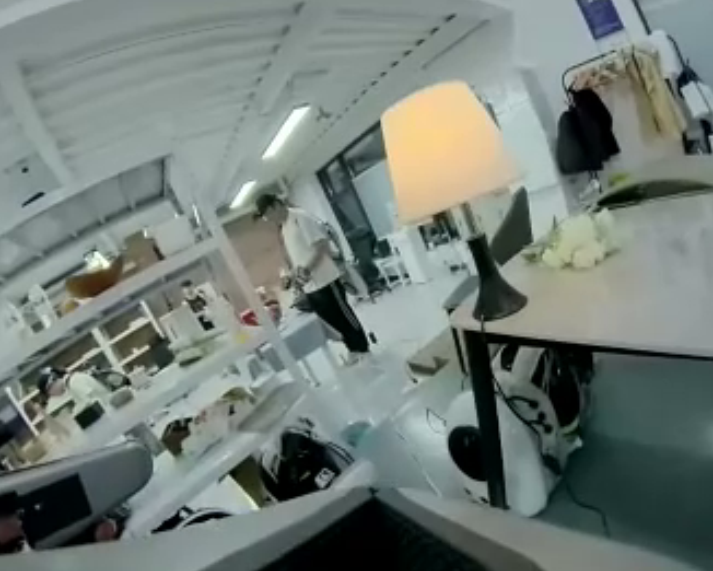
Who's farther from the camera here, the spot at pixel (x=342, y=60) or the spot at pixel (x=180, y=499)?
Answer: the spot at pixel (x=342, y=60)
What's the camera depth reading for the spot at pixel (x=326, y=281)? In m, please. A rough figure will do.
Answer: ~2.7 m
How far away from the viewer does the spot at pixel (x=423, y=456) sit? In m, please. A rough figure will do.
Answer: ~1.2 m
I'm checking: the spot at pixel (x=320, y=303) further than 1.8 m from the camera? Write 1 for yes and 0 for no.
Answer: 1
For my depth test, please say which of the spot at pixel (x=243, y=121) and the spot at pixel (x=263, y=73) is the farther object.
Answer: the spot at pixel (x=243, y=121)
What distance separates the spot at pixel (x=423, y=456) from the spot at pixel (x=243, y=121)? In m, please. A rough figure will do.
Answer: ~3.7 m
